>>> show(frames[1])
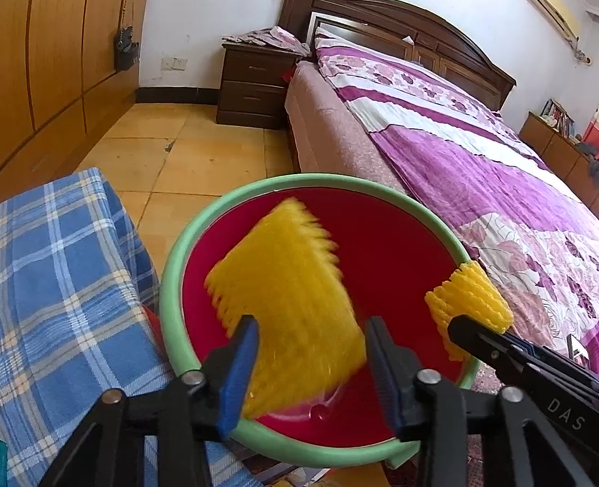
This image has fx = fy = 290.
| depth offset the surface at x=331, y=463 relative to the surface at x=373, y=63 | -1.29 m |
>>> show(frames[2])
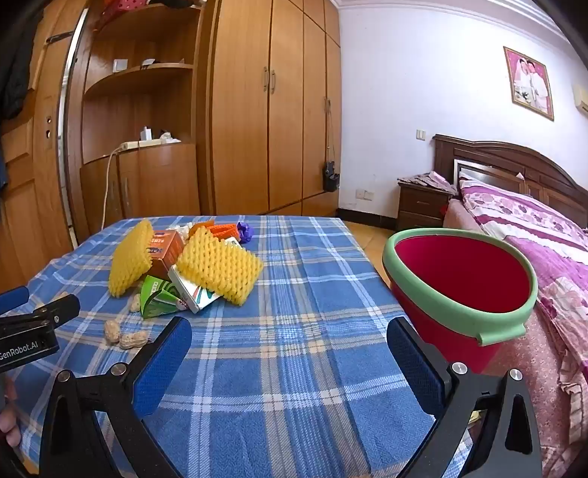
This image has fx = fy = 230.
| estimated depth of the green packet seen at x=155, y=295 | 0.19 m |
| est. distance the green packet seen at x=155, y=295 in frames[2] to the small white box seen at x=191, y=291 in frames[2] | 0.04 m |
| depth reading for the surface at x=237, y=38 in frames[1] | 1.36 m |
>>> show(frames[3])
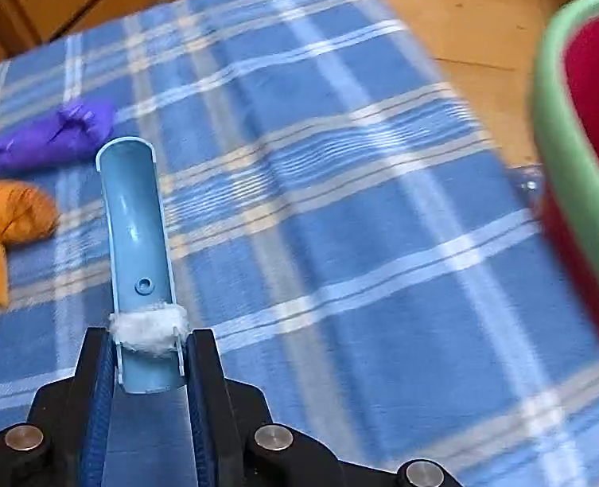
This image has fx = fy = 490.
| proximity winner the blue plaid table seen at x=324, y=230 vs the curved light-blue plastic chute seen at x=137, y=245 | the curved light-blue plastic chute |
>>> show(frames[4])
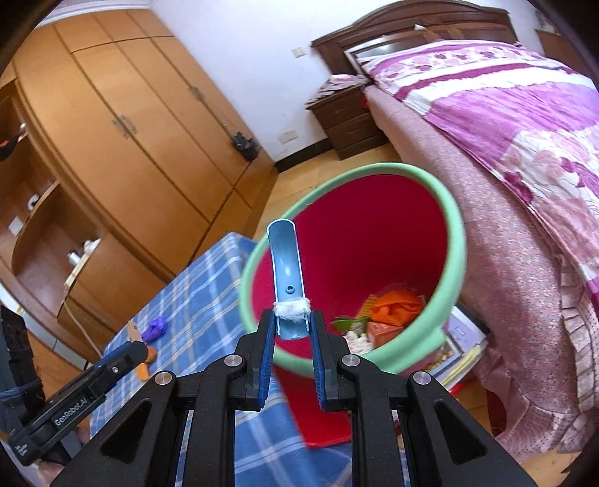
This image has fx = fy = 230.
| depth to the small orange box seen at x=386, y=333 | 0.33 m |
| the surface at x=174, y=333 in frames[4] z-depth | 0.34 m |
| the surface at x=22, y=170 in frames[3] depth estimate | 0.24 m |
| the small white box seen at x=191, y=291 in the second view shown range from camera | 0.19 m |
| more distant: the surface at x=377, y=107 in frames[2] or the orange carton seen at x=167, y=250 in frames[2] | the surface at x=377, y=107 in frames[2] |
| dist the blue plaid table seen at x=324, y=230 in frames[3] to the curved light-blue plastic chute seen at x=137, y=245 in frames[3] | 0.08 m |
